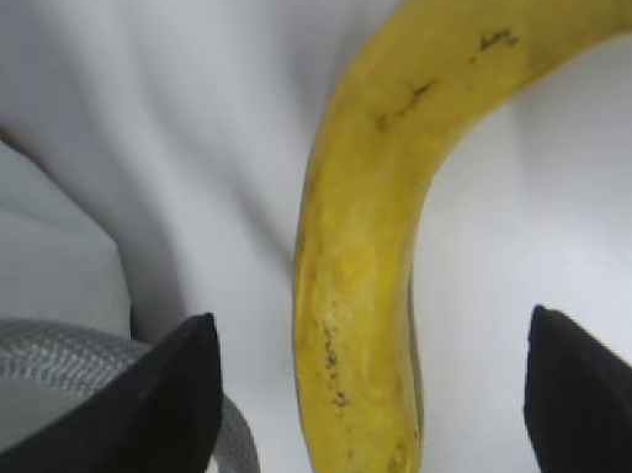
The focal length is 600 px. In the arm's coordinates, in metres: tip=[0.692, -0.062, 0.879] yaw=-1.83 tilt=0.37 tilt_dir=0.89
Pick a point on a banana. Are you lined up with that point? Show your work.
Banana: at (387, 265)
Where the gripper would land: (447, 246)
Gap right in the image ≈ -0.010 m
Gap up in the image ≈ 0.003 m
Image right, in the arm's axes = (cos(yaw), sin(yaw)) = (cos(-1.83), sin(-1.83)) = (-0.256, -0.967)
Image up, in the arm's axes = (-sin(yaw), cos(yaw)) = (0.967, -0.256)
Move = gap right × image right + gap up × image up = -0.010 × (-0.256, -0.967) + 0.003 × (0.967, -0.256) = (0.005, 0.009) m
New position = tip + move = (0.692, -0.062) + (0.005, 0.009) = (0.697, -0.053) m
Distance to move = √(0.005² + 0.009²) = 0.010 m
Lined up (within 0.02 m)? 0.010 < 0.02, so yes
